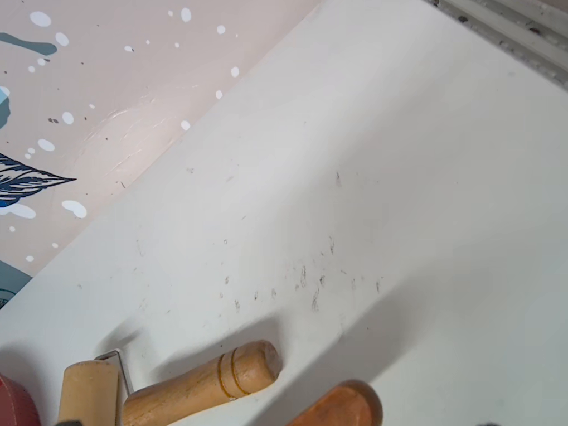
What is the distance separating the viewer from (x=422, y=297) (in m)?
0.216

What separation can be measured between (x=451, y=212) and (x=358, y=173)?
0.073 metres

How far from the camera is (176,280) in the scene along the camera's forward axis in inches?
13.18

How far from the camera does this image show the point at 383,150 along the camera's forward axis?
27.5cm

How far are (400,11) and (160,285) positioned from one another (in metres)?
0.307

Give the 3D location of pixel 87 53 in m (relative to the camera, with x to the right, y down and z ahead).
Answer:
(-0.190, -0.143, 0.375)

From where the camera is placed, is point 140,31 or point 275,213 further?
point 140,31

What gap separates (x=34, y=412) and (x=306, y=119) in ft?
1.190

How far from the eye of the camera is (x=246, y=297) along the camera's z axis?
284 millimetres

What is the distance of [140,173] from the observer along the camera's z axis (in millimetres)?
449

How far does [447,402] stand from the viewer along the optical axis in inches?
7.37

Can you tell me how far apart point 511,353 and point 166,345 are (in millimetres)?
249

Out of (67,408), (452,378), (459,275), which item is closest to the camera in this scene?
(452,378)

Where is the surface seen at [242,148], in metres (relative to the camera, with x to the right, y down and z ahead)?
(-0.039, -0.057, 0.363)

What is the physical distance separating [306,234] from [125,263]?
21.3cm

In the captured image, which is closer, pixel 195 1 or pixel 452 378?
pixel 452 378

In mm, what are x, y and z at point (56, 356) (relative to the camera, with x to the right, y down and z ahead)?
(-233, 137, 385)

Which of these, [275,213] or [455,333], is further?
[275,213]

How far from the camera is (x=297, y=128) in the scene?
0.333 m

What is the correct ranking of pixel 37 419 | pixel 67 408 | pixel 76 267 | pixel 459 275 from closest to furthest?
pixel 459 275 → pixel 67 408 → pixel 37 419 → pixel 76 267

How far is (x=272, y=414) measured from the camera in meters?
0.234

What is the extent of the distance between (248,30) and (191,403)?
339 mm

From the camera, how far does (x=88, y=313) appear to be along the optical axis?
1.262ft
